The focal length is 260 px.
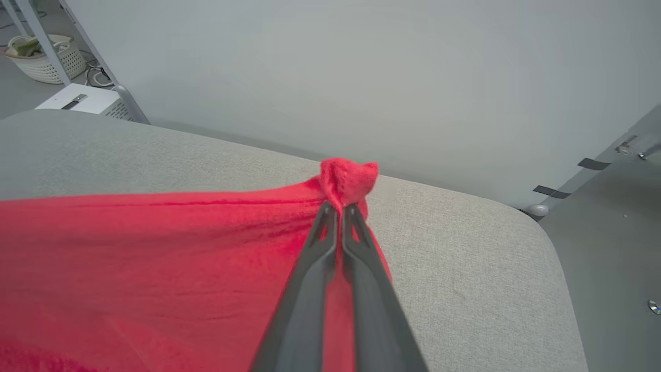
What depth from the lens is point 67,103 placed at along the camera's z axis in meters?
0.804

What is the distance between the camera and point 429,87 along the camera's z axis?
0.430 metres

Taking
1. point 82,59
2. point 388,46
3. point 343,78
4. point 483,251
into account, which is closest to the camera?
point 483,251

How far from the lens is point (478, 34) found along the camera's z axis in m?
0.347

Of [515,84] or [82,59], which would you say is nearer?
[515,84]

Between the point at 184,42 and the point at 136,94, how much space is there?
0.352 metres

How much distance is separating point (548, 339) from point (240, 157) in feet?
1.596

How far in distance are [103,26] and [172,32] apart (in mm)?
228

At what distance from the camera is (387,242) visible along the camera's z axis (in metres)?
0.336

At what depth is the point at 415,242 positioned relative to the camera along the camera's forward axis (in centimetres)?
34.1

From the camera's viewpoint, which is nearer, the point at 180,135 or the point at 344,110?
the point at 180,135

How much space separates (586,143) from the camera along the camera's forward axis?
0.406 m

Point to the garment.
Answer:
(155, 268)

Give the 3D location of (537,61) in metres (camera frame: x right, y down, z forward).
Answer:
(0.293, -0.174, 0.345)

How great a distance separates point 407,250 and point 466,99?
280mm

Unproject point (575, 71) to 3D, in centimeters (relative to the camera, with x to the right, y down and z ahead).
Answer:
(34.2, -15.8, 33.6)

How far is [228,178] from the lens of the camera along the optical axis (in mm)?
386

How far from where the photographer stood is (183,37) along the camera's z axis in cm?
52.4
